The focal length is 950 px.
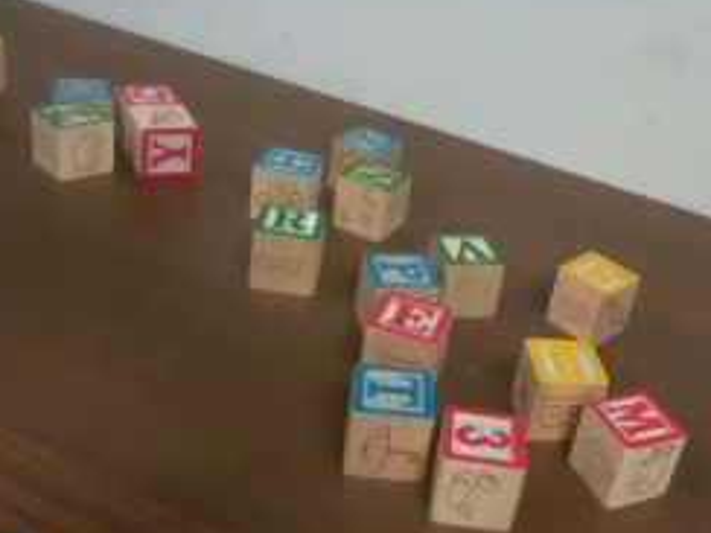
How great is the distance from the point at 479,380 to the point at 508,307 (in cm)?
6.8

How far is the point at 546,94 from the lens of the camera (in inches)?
24.07

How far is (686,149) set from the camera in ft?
1.914

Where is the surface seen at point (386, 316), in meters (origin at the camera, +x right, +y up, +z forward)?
(0.014, -0.020, 0.395)

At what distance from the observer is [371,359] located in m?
0.393

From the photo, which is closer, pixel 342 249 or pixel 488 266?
pixel 488 266

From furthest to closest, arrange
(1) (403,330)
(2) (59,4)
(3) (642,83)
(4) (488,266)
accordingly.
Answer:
(2) (59,4)
(3) (642,83)
(4) (488,266)
(1) (403,330)

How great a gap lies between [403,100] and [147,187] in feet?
0.676

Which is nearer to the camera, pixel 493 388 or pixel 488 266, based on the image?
pixel 493 388

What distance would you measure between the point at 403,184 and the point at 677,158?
7.80 inches

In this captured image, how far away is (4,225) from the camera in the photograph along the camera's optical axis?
1.577 ft

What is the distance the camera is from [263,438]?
370 millimetres

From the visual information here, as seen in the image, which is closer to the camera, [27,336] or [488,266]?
[27,336]

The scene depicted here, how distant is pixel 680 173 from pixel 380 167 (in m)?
0.210

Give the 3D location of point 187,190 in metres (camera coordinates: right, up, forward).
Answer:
(-0.088, 0.041, 0.534)

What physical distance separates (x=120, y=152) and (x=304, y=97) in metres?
0.160

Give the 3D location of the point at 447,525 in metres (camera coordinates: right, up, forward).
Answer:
(0.033, -0.093, 0.338)

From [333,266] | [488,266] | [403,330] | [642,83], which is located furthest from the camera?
[642,83]

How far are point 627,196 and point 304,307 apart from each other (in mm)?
261

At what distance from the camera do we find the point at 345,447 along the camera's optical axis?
369mm

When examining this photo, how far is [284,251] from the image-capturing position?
0.448 m

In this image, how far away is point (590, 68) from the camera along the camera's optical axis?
0.590 metres

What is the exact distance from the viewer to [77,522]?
325 mm
